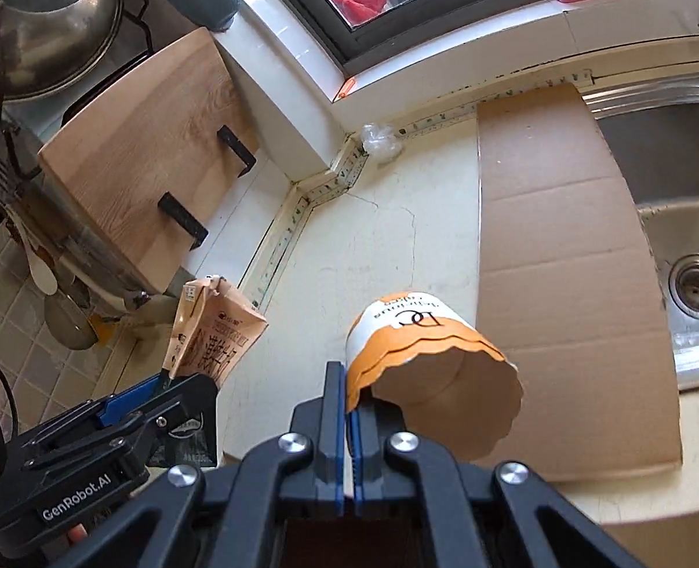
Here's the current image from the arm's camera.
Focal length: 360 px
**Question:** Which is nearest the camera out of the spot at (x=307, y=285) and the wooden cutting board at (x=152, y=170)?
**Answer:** The wooden cutting board at (x=152, y=170)

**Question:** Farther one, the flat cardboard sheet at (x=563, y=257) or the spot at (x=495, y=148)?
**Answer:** The spot at (x=495, y=148)

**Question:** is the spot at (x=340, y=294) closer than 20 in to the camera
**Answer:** Yes

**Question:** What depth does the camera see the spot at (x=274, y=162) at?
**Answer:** Roughly 589 mm

